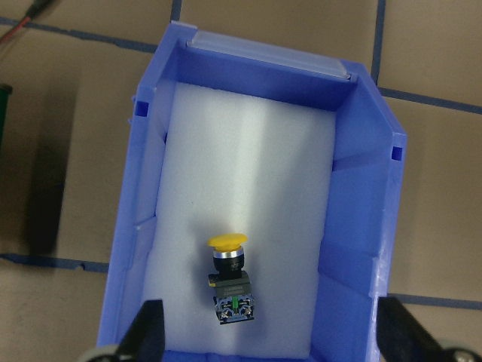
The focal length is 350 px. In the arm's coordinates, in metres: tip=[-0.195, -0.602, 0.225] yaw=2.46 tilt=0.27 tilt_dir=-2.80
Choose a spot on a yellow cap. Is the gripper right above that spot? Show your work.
Yellow cap: at (224, 243)
Going straight down, the gripper lands at: (231, 265)
Offset right in the picture: about -0.006 m
Offset up in the picture: about 0.021 m
Picture right, in the arm's axes = (cos(yaw), sin(yaw)) = (cos(2.46), sin(2.46)) = (-0.777, 0.630)
Picture up, in the arm's axes = (-sin(yaw), cos(yaw)) = (-0.630, -0.777)
Move = offset right * picture right + offset up * picture up = -0.006 * (-0.777, 0.630) + 0.021 * (-0.630, -0.777) = (-0.009, -0.020) m
New position = tip + move = (-0.195, -0.602) + (-0.009, -0.020) = (-0.204, -0.622) m
Distance to move = sqrt((-0.009)^2 + (-0.020)^2) = 0.022 m
Lined up (within 0.02 m)? 0.022 >= 0.02, so no
